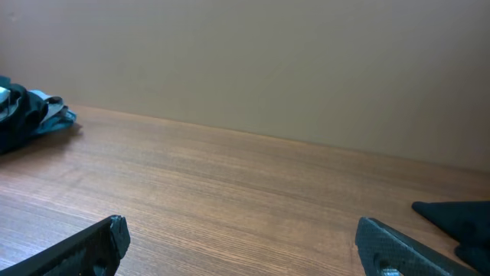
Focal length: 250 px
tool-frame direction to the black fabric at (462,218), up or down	Down.
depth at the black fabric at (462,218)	14.3 in.
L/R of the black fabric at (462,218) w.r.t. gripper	Right.
